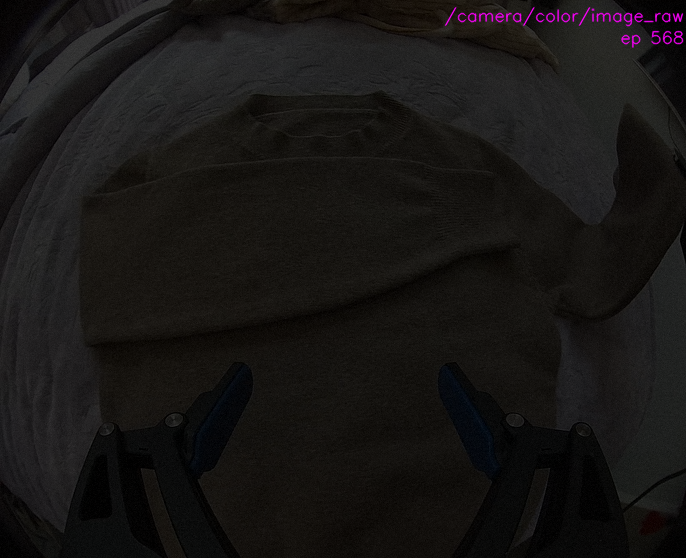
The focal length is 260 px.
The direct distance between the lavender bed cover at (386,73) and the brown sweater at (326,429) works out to 14.1 in.
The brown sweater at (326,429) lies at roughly 6.3 in from the camera.
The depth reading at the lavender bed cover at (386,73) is 9.0 in.
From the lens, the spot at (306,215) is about 7.2 in away.
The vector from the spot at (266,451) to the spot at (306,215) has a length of 6.7 in.
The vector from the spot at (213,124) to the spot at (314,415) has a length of 10.7 in.
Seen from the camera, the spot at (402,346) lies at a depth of 7.1 in.
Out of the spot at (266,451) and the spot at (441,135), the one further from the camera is the spot at (441,135).
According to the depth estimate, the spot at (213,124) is 7.8 in from the camera.
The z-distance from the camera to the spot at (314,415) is 6.4 in.
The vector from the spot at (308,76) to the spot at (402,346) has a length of 11.2 in.
